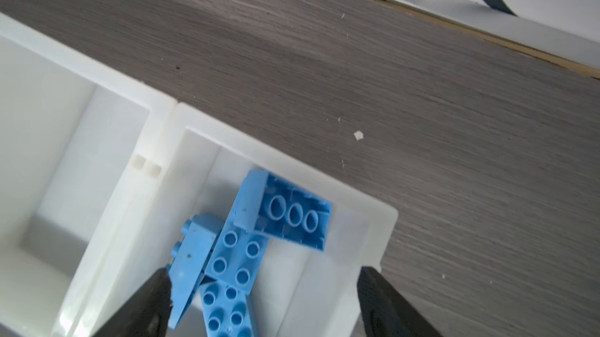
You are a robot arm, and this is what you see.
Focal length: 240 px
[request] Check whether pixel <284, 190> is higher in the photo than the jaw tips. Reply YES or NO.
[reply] YES.
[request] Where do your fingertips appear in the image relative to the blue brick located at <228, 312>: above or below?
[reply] In the image, the fingertips are above the blue brick located at <228, 312>.
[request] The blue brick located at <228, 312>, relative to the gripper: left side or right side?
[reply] Easy: left.
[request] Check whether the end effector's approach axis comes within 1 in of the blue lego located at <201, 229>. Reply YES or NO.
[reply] NO
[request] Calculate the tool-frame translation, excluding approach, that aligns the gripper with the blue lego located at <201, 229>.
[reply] In gripper coordinates, pointing the fingers straight at the blue lego located at <201, 229> calls for a shift of 4.1 cm left and 3.2 cm down.
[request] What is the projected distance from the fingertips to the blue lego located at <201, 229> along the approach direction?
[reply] 5.7 cm.
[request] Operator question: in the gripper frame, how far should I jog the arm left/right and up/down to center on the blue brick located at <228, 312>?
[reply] The gripper should go 2.5 cm left and 8.4 cm down.
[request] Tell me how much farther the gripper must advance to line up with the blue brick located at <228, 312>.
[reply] About 3.7 cm along the axis.
